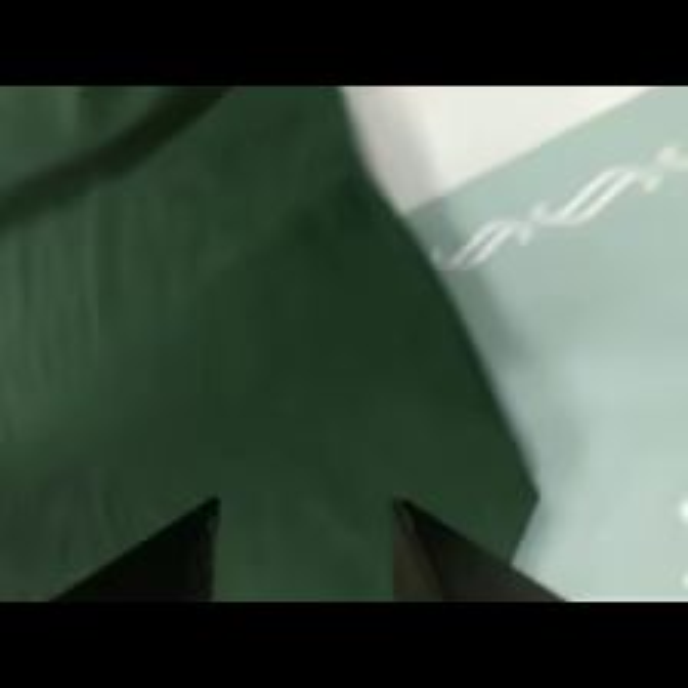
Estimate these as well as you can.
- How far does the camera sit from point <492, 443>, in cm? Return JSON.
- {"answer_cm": 23.3}
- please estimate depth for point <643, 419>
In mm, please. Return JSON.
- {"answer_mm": 198}
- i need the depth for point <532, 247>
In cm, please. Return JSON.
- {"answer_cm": 20.5}
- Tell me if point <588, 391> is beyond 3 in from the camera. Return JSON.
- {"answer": true}
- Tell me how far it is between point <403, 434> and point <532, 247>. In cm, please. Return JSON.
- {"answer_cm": 8.0}
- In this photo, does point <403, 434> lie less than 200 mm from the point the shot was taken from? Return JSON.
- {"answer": false}
